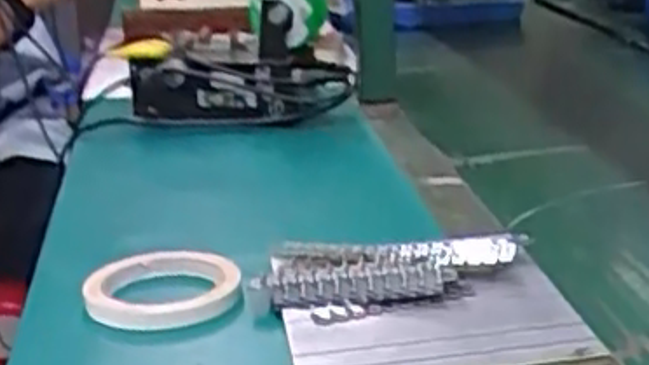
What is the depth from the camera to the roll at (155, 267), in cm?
67.6
